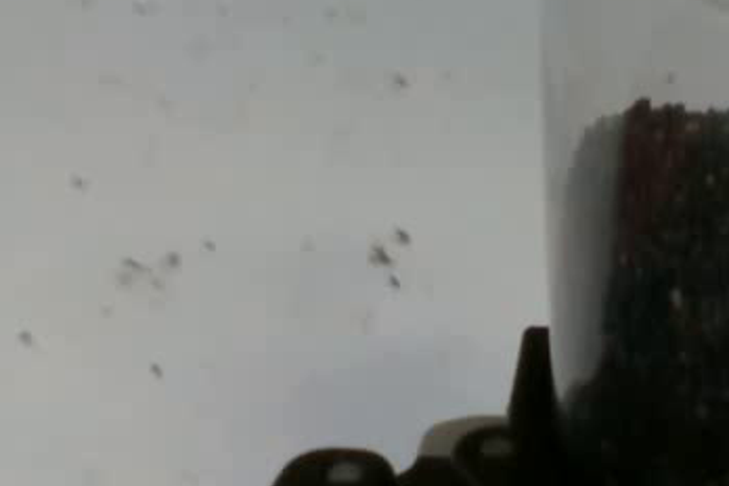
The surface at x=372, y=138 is 0 millimetres above the table.
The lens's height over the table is 263 millimetres.
